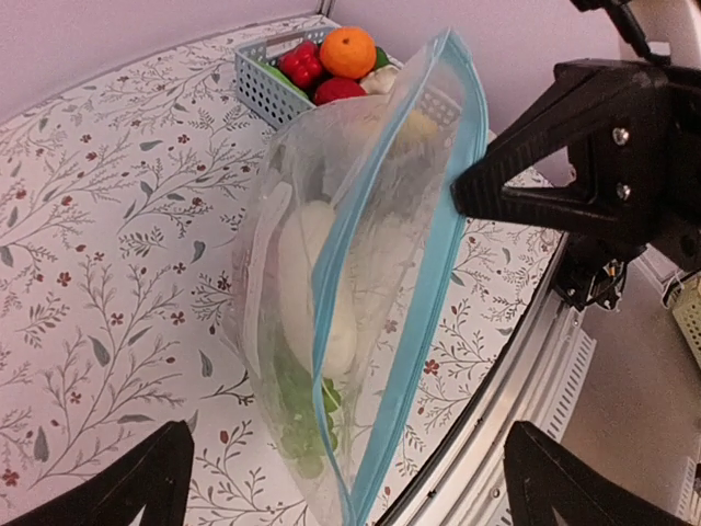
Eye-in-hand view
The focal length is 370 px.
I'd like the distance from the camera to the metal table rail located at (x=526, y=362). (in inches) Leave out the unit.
16.2
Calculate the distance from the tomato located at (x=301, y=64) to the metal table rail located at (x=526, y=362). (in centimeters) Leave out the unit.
48.1
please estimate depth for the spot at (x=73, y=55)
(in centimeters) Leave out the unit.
41.9
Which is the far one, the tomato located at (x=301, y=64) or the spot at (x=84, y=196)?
tomato located at (x=301, y=64)
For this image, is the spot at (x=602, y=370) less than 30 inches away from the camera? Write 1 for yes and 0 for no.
1
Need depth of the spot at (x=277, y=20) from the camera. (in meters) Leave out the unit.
0.687
